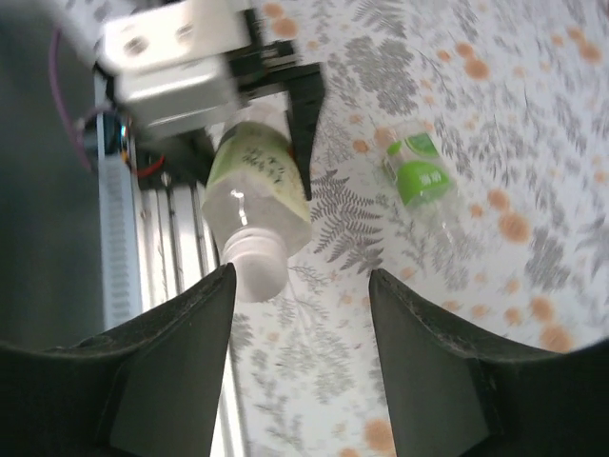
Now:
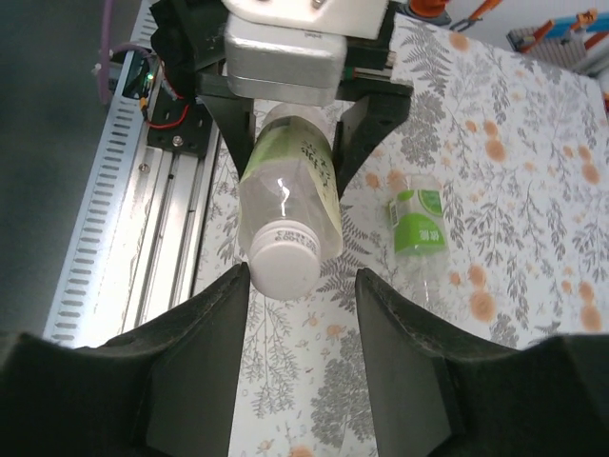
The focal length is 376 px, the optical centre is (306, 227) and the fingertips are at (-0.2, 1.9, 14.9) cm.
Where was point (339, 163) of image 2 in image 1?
[293, 150]
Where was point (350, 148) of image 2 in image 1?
[295, 134]
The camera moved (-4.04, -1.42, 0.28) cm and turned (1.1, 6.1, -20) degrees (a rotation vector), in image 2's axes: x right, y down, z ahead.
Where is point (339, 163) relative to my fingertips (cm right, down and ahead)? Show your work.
Same point in image 1: (293, 150)
Lens distortion: small
With the camera's turn undone = (293, 150) rotated by (-1.1, -6.1, 20) degrees = (280, 150)
Shift in x = 280 - 339 = -59 px
Pixels from centre = 280 - 306 = -26 px
Depth = (focal length * move right - pixels from centre * move ahead) / shift = (376 * (-4.04) - (-26) * 0.28) / (-59) = (-1519.04 - (-7.28)) / (-59) = -1511.76 / (-59) = 25.6 cm
Right of the camera = (x - centre x) * depth / focal length = (339 - 306) * 25.6 / 376 = 2.2 cm
Down from the camera = (y - centre y) * depth / focal length = (163 - 227) * 25.6 / 376 = -4.4 cm
Offset = (right, down, depth) - fingertips = (2.2, -4.4, 25.6) - (-0.2, 1.9, 14.9) = (2.4, -6.3, 10.7) cm
Between the fingers? no
